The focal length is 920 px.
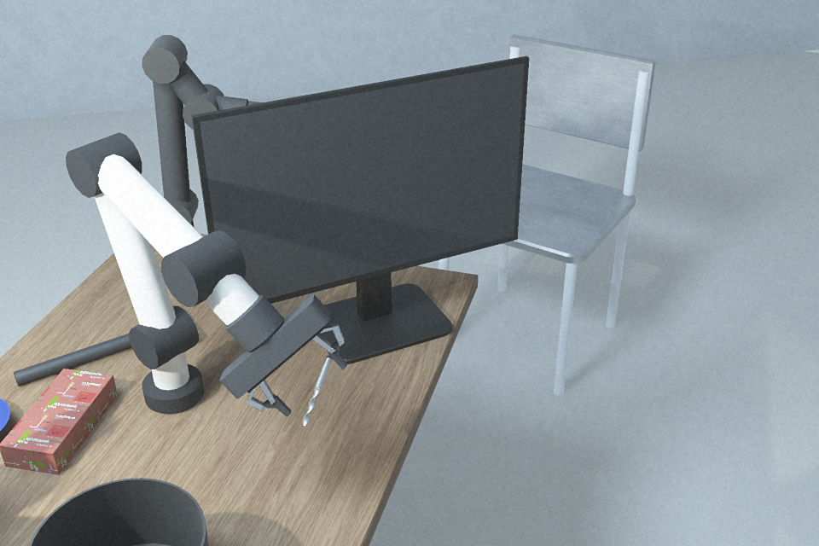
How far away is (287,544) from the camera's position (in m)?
1.199

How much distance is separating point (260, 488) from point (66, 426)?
0.300m

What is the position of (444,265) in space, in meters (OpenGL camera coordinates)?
(0.100, 0.020, -2.606)

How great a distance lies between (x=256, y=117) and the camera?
1.318 meters

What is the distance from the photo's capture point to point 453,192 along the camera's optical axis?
153.8cm

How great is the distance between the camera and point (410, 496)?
227.2cm

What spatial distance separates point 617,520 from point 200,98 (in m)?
1.395

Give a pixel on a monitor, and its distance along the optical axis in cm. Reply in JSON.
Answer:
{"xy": [368, 191], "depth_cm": 146.4}

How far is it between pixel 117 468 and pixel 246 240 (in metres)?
0.381

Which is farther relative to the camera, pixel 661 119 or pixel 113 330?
pixel 661 119

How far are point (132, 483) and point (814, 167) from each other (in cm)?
340.1

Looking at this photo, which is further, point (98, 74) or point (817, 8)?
point (817, 8)

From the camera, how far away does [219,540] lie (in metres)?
1.206

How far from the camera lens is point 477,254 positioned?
3.237m

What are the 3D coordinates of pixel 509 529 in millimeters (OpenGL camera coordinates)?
(237, -605, -2182)

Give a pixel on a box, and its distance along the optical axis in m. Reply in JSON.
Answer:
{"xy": [59, 421], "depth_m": 1.341}

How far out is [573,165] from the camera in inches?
151.04

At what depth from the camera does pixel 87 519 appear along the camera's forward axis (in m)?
1.141

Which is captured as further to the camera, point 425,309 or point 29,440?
point 425,309
